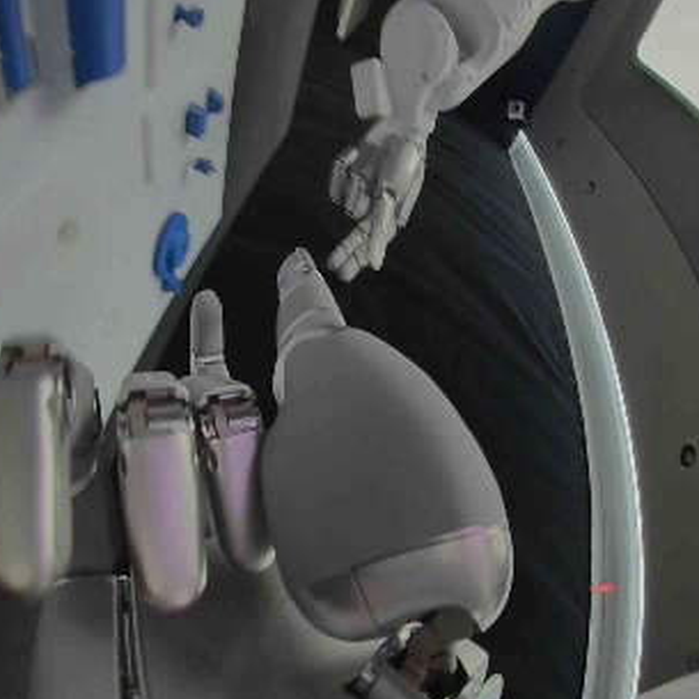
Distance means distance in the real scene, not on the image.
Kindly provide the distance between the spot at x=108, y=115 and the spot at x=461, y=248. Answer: Estimated: 147.1 cm.
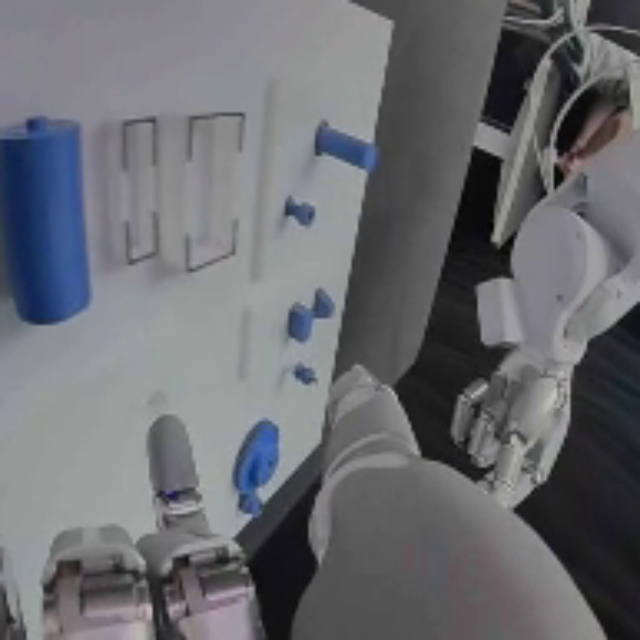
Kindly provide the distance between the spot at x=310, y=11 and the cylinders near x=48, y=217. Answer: Estimated: 21.4 cm.
